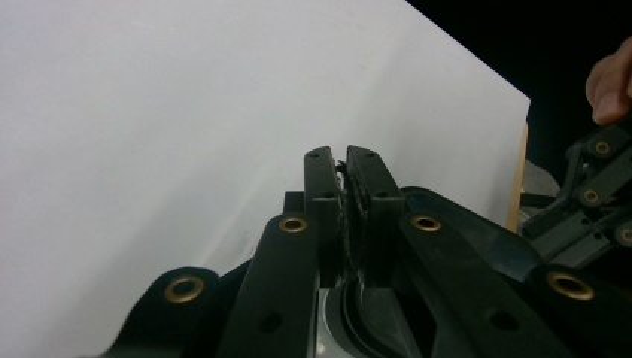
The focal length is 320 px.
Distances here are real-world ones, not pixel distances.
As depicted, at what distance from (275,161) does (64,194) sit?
0.401 feet

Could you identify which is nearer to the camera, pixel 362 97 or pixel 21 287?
pixel 21 287

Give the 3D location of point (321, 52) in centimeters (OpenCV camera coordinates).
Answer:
(0.5, -11.8, 30.1)

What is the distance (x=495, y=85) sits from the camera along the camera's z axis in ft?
1.343

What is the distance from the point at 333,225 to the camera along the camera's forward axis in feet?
0.275

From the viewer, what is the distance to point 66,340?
14.7cm

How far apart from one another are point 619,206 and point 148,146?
248 mm

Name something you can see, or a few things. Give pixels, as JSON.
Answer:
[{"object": "lid", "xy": [455, 224]}]

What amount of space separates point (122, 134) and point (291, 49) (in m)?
0.159

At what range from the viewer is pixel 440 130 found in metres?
0.323

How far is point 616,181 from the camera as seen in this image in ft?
0.457

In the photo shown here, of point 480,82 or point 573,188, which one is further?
point 480,82

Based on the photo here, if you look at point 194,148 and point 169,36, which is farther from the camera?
point 169,36

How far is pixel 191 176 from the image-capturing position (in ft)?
0.663

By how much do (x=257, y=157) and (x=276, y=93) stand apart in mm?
62

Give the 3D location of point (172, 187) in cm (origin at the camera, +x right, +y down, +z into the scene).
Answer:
(-8.7, 0.5, 19.5)

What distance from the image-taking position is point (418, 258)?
65mm

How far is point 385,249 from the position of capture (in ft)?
0.275
